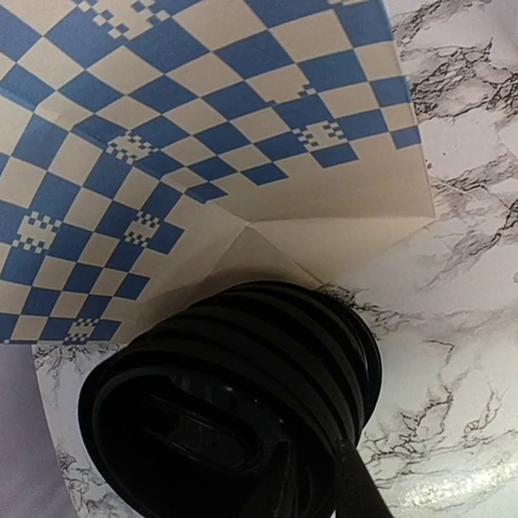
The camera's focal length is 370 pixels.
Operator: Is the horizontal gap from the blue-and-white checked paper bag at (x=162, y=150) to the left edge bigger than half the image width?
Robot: No
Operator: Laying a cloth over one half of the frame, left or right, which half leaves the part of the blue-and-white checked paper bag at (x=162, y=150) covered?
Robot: Left
